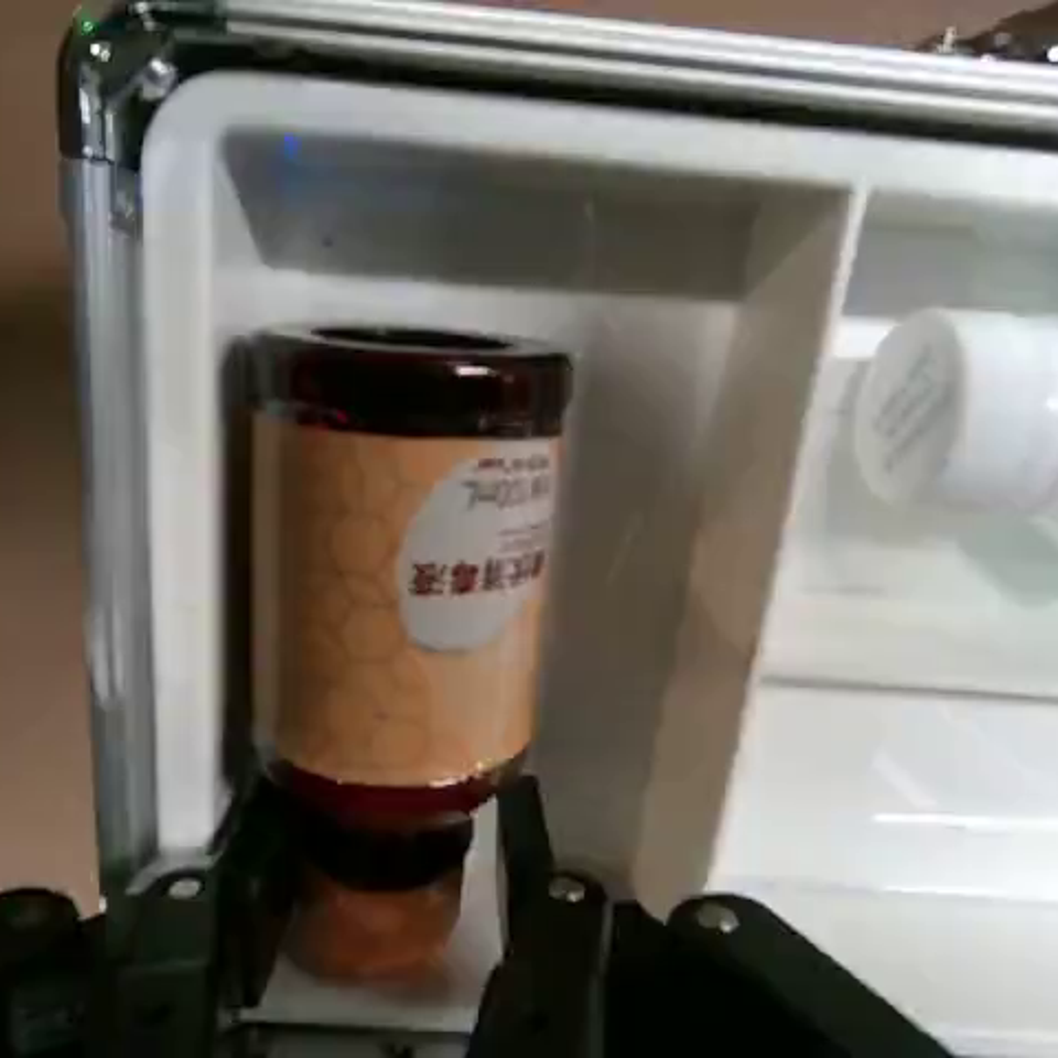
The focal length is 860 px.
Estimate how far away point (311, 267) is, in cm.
13.6
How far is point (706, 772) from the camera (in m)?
0.141
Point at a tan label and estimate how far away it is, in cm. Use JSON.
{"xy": [395, 545], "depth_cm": 10.9}
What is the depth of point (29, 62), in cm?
19.7
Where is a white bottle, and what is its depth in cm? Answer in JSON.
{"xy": [1003, 413], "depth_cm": 11.2}
